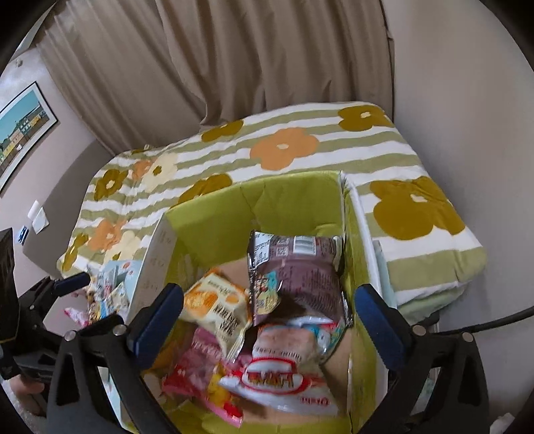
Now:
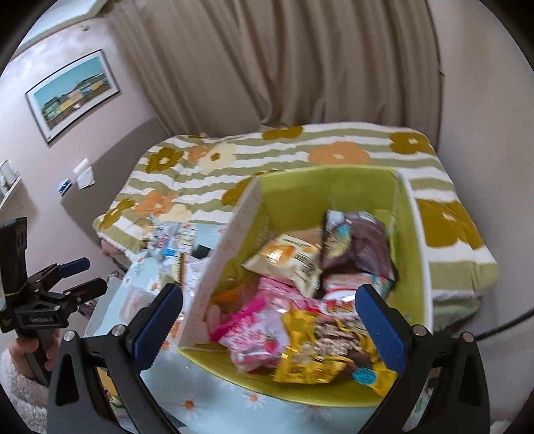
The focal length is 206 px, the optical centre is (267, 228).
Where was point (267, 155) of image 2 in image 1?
[208, 159]
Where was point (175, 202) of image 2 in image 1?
[124, 230]
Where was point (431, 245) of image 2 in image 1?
[401, 239]
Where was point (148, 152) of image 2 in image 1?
[94, 178]
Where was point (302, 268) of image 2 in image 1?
[223, 325]
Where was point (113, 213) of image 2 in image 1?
[71, 251]
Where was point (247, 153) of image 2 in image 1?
[188, 160]
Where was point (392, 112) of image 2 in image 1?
[339, 86]
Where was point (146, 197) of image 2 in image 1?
[97, 228]
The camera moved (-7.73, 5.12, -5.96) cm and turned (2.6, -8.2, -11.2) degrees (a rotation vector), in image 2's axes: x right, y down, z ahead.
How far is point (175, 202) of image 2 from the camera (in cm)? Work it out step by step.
In image 1: (124, 230)
Lens distortion: too large to triangulate
Estimated depth ≈ 88.4 cm
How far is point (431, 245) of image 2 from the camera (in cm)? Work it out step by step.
In image 1: (401, 239)
Lens distortion: too large to triangulate
Estimated depth ≈ 36.7 cm
